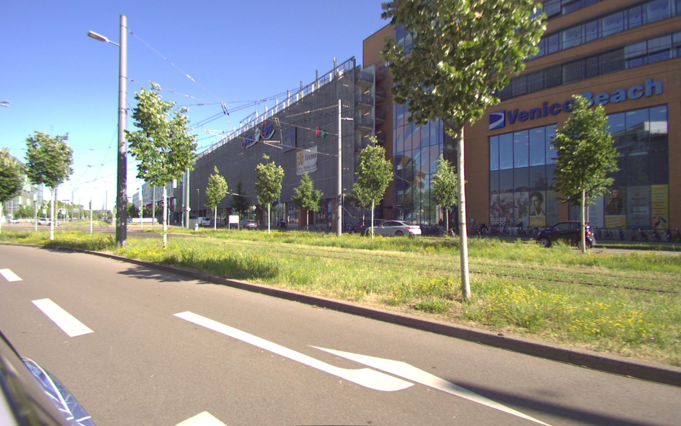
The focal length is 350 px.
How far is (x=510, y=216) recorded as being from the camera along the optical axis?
36386 millimetres

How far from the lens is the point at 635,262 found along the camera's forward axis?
38.7ft

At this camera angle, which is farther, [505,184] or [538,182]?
[505,184]

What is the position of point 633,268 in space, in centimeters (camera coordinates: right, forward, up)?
(958, 1138, -178)

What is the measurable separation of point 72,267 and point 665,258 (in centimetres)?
2057

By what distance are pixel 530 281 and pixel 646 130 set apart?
105ft

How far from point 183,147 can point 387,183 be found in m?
12.7

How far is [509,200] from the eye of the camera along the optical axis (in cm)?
3658

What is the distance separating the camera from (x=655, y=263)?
37.7 feet

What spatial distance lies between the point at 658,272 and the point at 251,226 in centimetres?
4432

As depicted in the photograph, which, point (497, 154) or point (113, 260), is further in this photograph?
point (497, 154)

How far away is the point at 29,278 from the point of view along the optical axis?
8.99 metres

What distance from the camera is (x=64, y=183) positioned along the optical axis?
20260 millimetres

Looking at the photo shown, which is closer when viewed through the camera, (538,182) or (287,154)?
(538,182)

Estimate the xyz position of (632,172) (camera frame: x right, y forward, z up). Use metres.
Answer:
(24.28, 28.88, 3.13)

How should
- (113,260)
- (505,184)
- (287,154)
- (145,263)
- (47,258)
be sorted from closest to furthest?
(145,263)
(113,260)
(47,258)
(505,184)
(287,154)

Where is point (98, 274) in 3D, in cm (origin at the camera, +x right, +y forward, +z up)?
(-634, 947, -163)

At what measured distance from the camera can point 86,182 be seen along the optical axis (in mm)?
38327

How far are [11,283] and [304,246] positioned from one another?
43.6 ft

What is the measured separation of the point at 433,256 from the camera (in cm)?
1541

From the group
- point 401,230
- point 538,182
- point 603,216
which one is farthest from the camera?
point 538,182

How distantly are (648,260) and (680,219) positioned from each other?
21247 millimetres

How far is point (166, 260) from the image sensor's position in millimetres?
10411
